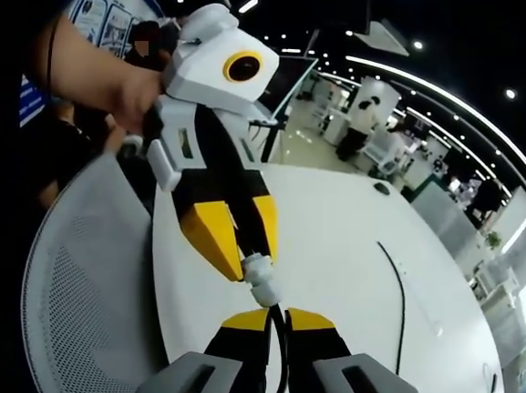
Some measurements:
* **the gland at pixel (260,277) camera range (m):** 0.11
